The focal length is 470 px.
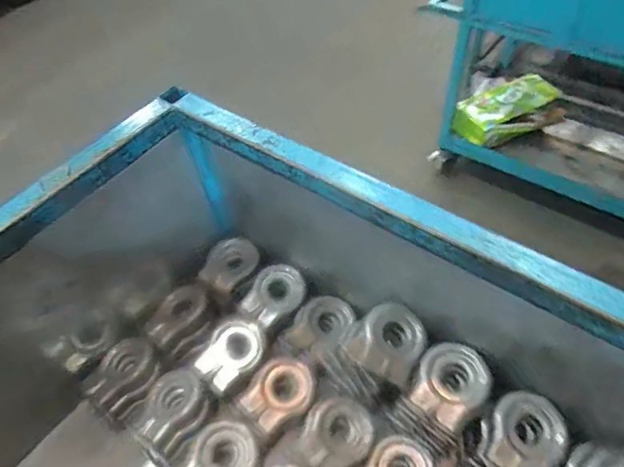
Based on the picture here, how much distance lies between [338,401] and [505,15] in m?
1.30

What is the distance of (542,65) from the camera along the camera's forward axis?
199.7 centimetres

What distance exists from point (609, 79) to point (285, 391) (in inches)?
63.41

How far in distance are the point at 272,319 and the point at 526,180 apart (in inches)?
52.45

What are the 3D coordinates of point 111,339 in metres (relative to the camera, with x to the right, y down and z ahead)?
(-0.341, 0.180, 0.802)

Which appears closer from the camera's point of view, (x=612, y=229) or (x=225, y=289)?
(x=225, y=289)

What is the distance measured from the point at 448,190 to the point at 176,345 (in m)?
1.45

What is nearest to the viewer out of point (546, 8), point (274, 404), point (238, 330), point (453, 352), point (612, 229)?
point (453, 352)

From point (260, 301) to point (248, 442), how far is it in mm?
234

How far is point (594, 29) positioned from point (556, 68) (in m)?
0.55

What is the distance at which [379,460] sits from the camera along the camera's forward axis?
0.69 m

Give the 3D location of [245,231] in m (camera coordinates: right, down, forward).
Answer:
(-0.129, -0.004, 0.909)

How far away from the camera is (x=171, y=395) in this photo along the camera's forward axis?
0.77 meters

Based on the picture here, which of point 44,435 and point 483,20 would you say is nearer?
point 44,435

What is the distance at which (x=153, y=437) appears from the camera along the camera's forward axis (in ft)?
2.31

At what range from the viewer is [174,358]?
799 mm

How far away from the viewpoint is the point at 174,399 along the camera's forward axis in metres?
0.76

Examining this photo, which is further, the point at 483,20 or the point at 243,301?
the point at 483,20

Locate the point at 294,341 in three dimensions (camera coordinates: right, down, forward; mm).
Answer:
(-30, 183, 794)

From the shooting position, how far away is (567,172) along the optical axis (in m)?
1.71

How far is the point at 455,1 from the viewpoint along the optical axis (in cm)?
151.2

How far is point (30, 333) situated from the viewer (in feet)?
2.16

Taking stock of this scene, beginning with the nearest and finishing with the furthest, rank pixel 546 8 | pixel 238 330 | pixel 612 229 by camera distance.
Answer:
1. pixel 238 330
2. pixel 546 8
3. pixel 612 229
